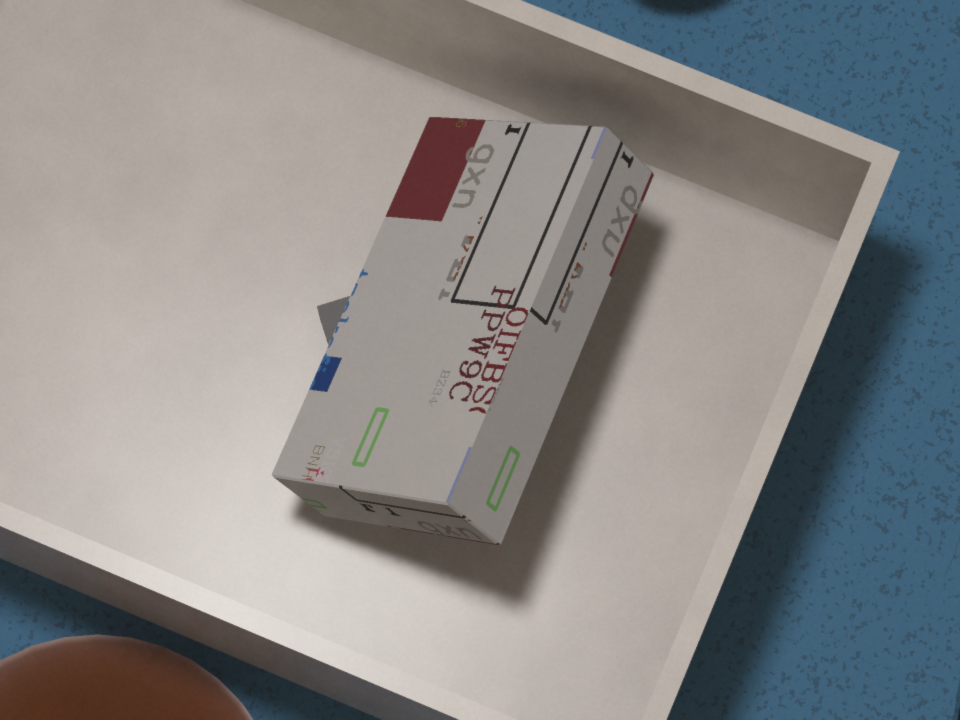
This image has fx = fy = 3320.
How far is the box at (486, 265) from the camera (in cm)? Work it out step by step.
True size ≈ 16.8 cm
Opposite edges: (380, 524), (546, 123)
Size in pixels = √((546 − 380)² + (524 − 123)²) = 434 px
Distance from the camera = focal length × true size ÷ size in pixels = 3320 × 16.8 ÷ 434 = 128.5 cm
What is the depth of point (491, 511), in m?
1.239
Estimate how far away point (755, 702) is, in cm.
131.7
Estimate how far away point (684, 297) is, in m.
1.350
